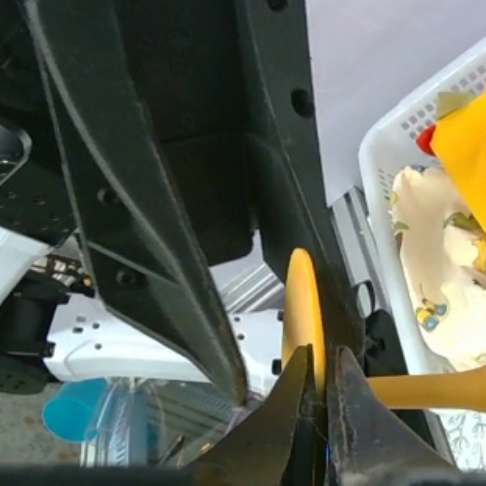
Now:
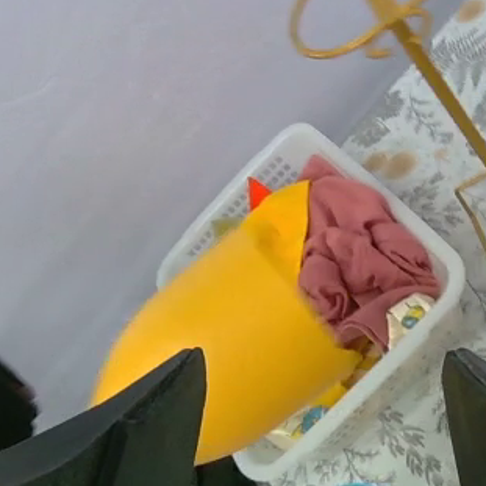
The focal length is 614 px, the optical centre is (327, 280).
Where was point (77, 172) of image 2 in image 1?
hidden
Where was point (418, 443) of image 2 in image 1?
out of view
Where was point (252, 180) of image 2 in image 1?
out of view
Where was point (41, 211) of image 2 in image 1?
hidden
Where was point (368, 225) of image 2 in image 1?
out of view
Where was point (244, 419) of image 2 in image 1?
moved
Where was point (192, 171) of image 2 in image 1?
[426, 27]
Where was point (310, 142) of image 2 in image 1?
out of view
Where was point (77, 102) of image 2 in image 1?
out of view
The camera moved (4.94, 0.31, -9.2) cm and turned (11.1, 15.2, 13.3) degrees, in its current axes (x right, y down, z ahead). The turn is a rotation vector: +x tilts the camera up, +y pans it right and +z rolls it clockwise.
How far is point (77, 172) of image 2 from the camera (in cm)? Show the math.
Match in image 1: hidden, so can't triangulate
Depth: about 71.7 cm
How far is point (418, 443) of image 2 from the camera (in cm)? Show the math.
Match in image 1: out of view, so can't triangulate
Depth: about 56.4 cm
